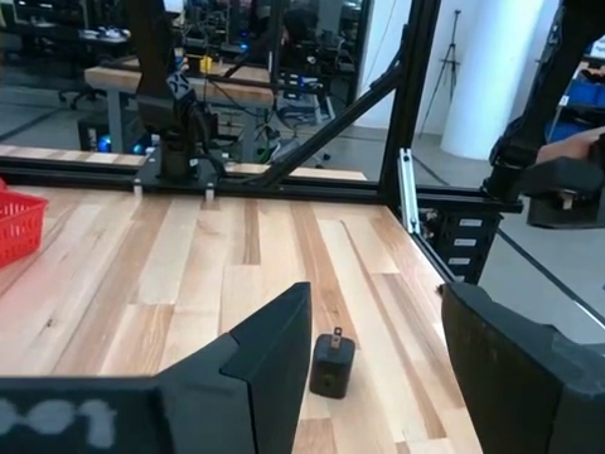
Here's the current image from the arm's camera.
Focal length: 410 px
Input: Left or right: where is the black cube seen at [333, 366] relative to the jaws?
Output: My answer: left.
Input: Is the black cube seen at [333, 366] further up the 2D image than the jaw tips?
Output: No.
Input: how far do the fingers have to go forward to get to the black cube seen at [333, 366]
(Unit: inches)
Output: 6.6 in more.
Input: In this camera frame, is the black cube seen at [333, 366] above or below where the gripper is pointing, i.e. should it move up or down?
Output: Move down in the image.
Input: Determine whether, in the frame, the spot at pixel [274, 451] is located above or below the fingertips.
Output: The spot at pixel [274, 451] appears below the fingertips in the frame.
